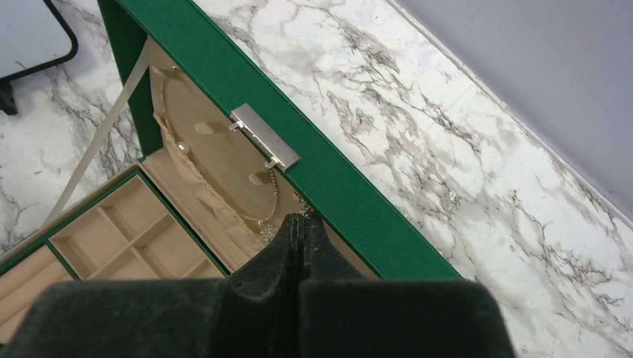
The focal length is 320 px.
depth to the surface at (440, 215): 37.0 centimetres
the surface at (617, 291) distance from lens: 37.5 centimetres
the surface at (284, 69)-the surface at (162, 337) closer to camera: The surface at (162, 337)
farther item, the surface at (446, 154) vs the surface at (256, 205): The surface at (446, 154)
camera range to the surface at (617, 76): 32.7 centimetres
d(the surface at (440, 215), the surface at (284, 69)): 25.5 centimetres
